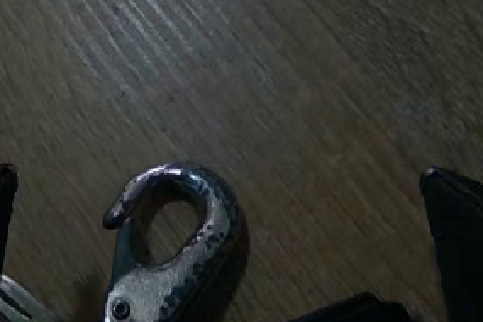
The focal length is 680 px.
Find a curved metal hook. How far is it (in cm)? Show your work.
Position in the image: (149, 297)
Opposite edges: (107, 213), (207, 283)
Size in pixels = √((207 - 107)² + (283 - 213)²) = 122 px
True size ≈ 2.5 cm
Depth = focal length · true size / size in pixels = 680 · 2.5 / 122 = 13.9 cm
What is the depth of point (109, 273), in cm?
14.3
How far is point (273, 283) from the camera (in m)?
0.14
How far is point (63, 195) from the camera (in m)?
0.15
